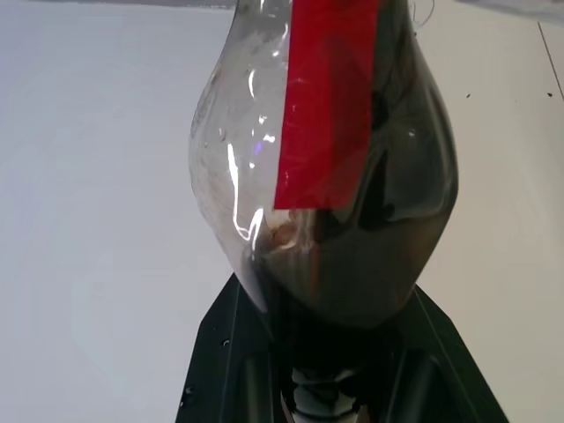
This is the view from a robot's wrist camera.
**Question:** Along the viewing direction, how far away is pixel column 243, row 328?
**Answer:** 0.067 m

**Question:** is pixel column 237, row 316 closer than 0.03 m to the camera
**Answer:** No

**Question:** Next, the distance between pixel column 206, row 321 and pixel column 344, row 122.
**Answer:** 0.046 m

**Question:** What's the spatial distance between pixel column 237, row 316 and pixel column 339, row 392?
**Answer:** 0.025 m

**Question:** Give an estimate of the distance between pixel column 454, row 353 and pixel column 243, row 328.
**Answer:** 0.040 m

